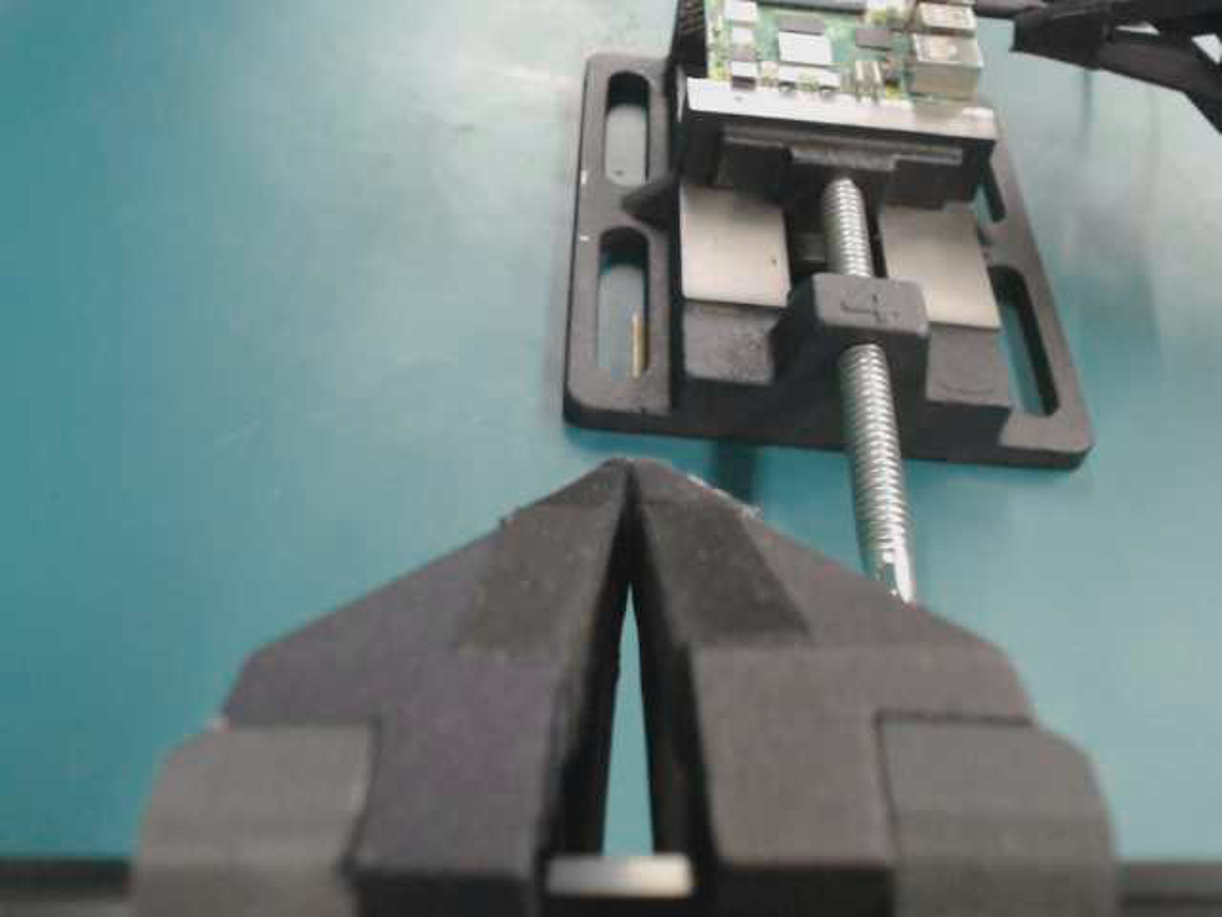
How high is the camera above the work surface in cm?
It's 28.0 centimetres up.
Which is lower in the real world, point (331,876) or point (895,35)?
Point (895,35) is lower.
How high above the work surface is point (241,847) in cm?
It's 22.2 centimetres up.
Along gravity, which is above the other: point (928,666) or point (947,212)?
It's point (928,666).
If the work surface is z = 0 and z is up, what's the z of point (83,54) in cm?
It's 0.0 centimetres up.
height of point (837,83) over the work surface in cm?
Its height is 5.7 centimetres.
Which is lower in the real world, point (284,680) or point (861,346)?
Point (861,346) is lower.
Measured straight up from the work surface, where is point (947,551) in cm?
Its height is 0.0 centimetres.
